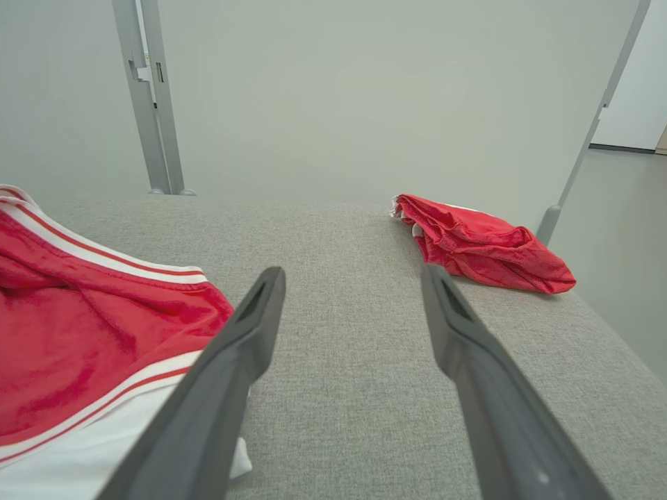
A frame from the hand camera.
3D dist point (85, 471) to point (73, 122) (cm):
78.1
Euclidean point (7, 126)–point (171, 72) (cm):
36.8
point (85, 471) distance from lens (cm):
15.2
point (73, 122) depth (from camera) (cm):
69.6
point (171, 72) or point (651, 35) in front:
point (171, 72)
